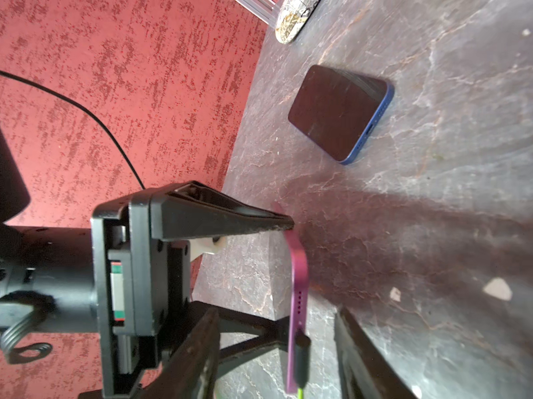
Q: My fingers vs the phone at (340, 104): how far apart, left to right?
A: 63 mm right
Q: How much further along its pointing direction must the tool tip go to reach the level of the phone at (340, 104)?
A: 169 mm
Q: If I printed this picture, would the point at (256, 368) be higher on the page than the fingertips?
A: no
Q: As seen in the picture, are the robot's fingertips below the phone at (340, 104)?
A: yes
